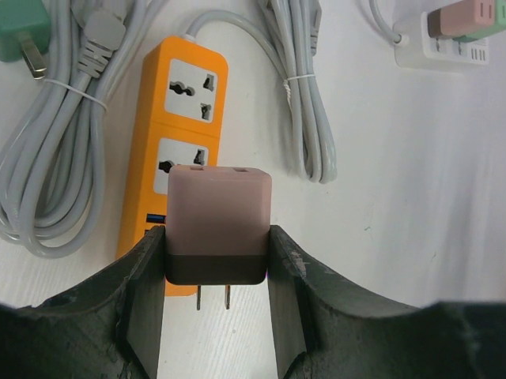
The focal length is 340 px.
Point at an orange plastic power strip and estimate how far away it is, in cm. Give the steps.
Pixel: (183, 80)
Edge pixels: (132, 144), (216, 156)
Apparent span = √((216 − 132)² + (156 − 144)²) = 85 px
Actual span ≈ 5.4 cm
Distance = focal length × actual span ÷ apparent span = 340 × 5.4 ÷ 85 = 21.6 cm
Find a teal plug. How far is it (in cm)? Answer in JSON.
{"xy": [16, 19], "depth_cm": 15.4}
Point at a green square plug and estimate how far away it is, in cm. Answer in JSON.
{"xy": [502, 20], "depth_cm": 35.0}
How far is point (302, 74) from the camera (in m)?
0.257
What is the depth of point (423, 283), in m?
0.405
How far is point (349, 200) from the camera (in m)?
0.336
